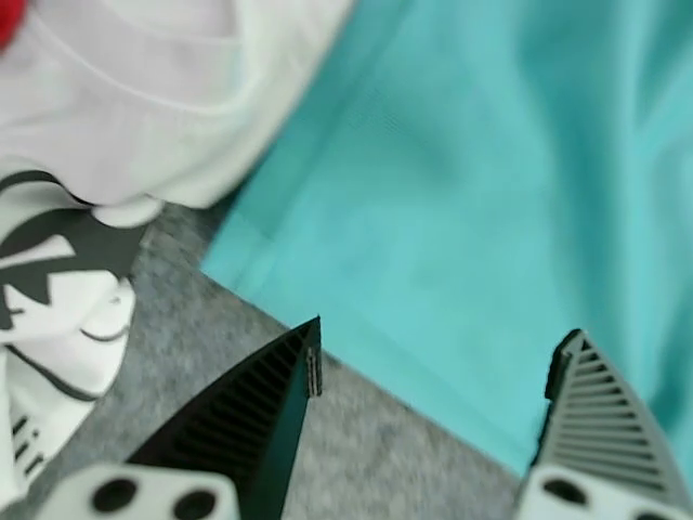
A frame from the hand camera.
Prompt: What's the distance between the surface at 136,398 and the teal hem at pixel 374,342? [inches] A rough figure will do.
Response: 3 in

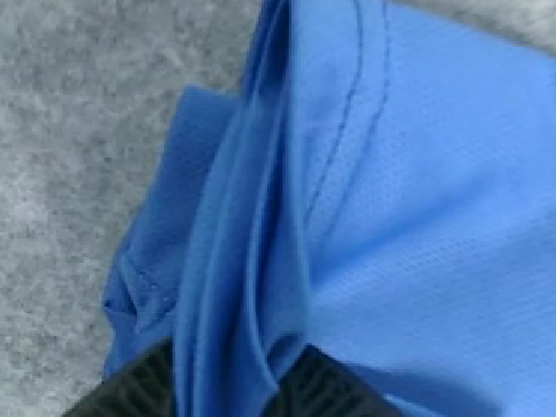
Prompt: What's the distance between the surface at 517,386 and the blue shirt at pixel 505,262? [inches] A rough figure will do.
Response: 1 in

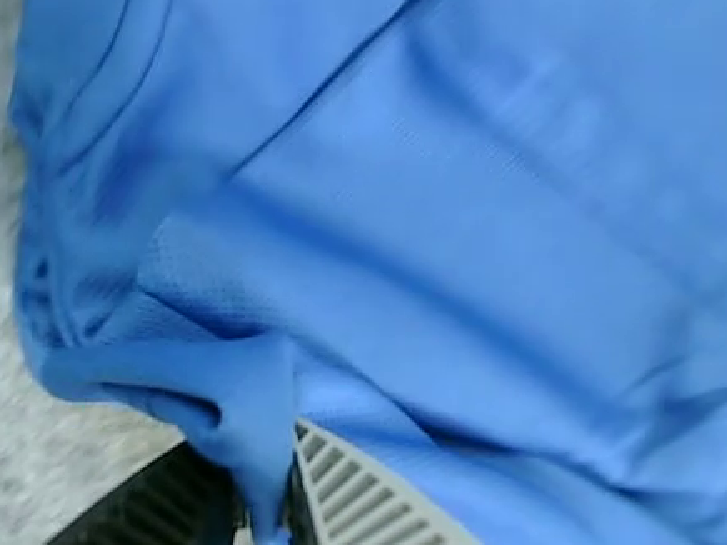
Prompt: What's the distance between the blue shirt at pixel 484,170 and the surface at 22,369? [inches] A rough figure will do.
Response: 4 in

